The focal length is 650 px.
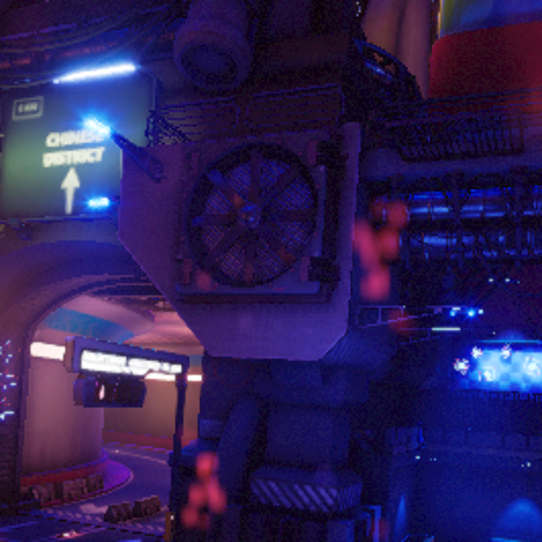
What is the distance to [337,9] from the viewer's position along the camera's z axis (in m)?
27.9

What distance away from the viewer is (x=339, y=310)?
16.8 metres

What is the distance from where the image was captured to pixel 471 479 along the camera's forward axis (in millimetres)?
27039

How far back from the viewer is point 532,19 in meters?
38.3

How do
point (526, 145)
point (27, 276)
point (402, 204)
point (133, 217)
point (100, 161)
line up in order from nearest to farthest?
point (526, 145)
point (402, 204)
point (133, 217)
point (100, 161)
point (27, 276)

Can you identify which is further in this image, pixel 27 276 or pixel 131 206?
pixel 27 276

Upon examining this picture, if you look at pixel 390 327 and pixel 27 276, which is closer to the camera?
pixel 390 327

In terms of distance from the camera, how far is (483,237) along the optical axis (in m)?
18.3

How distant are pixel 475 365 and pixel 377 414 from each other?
24.8 ft

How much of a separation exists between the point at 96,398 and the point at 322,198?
7439 mm

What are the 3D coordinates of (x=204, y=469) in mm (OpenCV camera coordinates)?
(-2317, 7075, 22078)

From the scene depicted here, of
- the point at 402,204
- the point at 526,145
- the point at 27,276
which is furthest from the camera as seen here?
the point at 27,276

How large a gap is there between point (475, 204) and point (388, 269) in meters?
4.03

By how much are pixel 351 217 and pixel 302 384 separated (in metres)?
5.39

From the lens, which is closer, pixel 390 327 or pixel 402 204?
pixel 402 204

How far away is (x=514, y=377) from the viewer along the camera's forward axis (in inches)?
1312

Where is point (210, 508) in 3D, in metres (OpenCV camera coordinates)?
(-1.98, 7.92, 20.53)

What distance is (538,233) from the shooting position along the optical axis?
17802mm

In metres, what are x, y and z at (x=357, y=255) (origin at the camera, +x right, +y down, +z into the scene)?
(2.32, -0.26, 17.65)

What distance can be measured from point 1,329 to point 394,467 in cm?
2005

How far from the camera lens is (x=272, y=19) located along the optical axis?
24329 mm

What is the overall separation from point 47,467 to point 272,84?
24.2 m

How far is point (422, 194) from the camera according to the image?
60.1 feet
